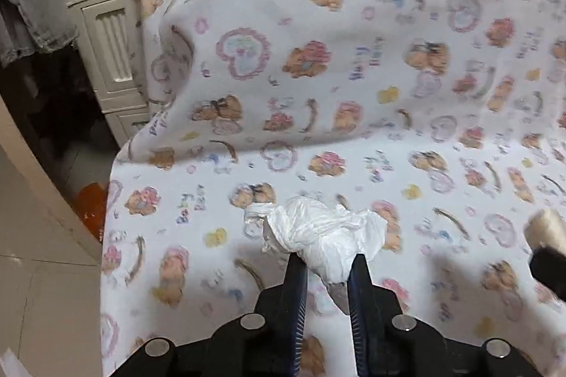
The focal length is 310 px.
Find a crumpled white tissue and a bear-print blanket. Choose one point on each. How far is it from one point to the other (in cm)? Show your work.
Crumpled white tissue: at (320, 232), depth ≈ 12.6 cm
Bear-print blanket: at (376, 72), depth ≈ 23.1 cm
Gap across the image ≈ 11.4 cm
Depth gap = 23.1 - 12.6 = 10.5 cm
Total distance = √(gap across the image² + depth gap²) = √(11.4² + 10.5²) = 15.5 cm
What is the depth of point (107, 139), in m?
0.879
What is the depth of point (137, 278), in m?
0.194
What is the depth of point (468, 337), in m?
0.185
